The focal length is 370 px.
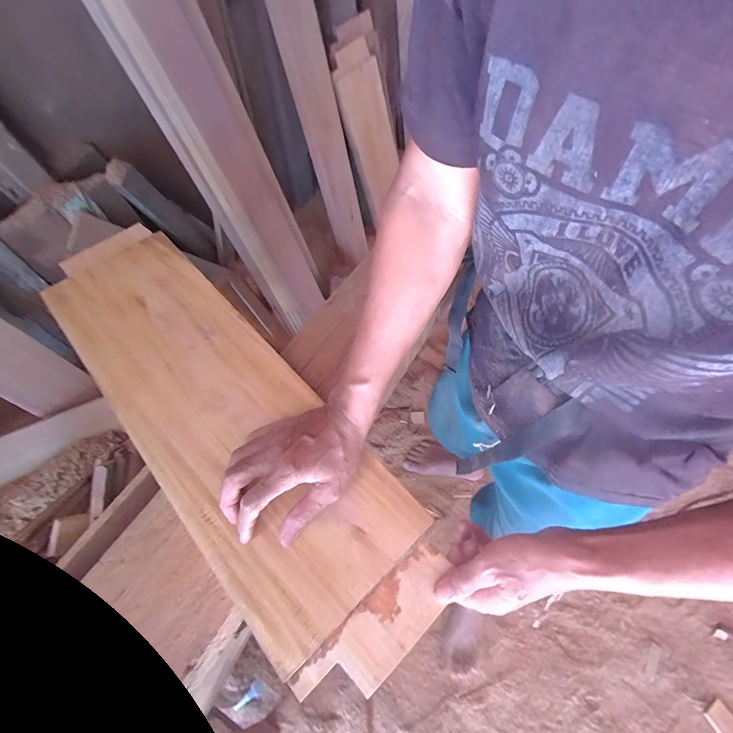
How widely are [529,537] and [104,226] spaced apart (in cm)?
123.6

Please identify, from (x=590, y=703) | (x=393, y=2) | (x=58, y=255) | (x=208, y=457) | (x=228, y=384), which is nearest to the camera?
(x=208, y=457)

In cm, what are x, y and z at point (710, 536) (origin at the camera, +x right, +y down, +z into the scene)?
(23.8, 11.7, 25.7)

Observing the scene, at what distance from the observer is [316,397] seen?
17.71 inches

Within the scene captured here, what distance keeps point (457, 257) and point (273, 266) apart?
0.816 meters

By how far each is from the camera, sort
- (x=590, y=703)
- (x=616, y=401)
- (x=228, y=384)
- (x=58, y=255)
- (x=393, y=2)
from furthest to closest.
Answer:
(x=393, y=2) → (x=58, y=255) → (x=590, y=703) → (x=228, y=384) → (x=616, y=401)

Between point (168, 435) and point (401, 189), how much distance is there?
0.356 metres

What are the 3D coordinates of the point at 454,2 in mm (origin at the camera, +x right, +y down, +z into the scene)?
(47, -197, 201)

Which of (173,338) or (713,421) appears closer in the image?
(713,421)

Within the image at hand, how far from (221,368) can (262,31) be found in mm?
1125

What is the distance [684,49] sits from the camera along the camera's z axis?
0.124m

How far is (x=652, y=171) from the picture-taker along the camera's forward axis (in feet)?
0.518

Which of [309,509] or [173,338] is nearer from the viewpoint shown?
[309,509]

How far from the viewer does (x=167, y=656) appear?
0.346 metres

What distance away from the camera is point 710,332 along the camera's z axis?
0.169m

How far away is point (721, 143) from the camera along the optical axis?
135 millimetres

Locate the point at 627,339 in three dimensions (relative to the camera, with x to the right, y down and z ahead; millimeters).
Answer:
(146, -15, 208)

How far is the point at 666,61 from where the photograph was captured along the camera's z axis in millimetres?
129

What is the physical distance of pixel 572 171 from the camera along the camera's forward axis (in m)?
0.184

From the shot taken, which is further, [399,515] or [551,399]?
[399,515]

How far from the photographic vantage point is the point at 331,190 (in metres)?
1.192

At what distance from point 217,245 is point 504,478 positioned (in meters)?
1.216

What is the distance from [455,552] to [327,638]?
5.63 inches
